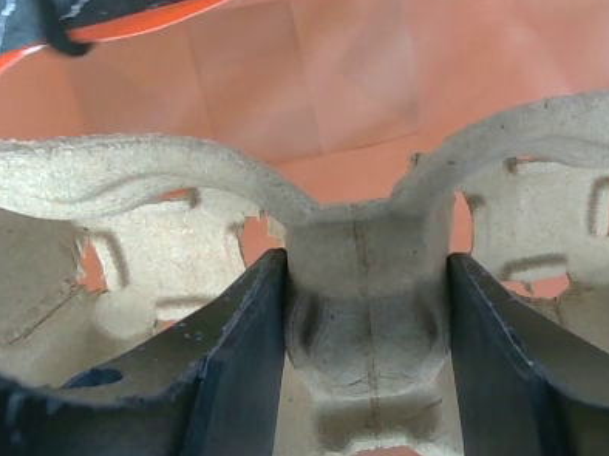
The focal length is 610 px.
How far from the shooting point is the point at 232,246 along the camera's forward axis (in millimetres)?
164

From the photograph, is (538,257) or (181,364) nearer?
(181,364)

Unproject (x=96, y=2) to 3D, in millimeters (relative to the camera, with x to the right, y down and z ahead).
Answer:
(-119, -130, 353)

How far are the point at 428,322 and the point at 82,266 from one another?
0.098m

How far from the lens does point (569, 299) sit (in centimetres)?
17.4

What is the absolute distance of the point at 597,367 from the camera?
0.237 feet

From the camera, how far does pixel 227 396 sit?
3.33 inches

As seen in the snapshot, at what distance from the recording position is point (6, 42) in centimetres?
35.5

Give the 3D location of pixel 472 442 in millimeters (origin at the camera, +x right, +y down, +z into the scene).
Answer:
(29, 37, 105)

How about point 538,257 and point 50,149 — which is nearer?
point 50,149

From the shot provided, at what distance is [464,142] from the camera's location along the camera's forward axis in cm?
10.8

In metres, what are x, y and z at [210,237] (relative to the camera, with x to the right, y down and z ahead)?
(-0.024, 0.002, 0.161)

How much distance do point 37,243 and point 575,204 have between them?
0.139 meters

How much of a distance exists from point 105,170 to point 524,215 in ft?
0.338

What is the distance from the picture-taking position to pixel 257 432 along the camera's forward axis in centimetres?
10.6

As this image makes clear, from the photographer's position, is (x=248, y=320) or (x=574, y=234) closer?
(x=248, y=320)

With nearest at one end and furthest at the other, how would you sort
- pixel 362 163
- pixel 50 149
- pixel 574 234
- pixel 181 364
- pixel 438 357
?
pixel 181 364 < pixel 50 149 < pixel 438 357 < pixel 574 234 < pixel 362 163

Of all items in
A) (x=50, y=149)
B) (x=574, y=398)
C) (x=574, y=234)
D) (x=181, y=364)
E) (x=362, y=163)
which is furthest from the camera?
(x=362, y=163)

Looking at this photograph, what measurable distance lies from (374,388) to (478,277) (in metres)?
0.038

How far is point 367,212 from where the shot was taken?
0.118m

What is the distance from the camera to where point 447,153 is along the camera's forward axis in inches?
4.31

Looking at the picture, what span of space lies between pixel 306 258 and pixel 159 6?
10.59 inches

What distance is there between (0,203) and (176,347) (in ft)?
0.178
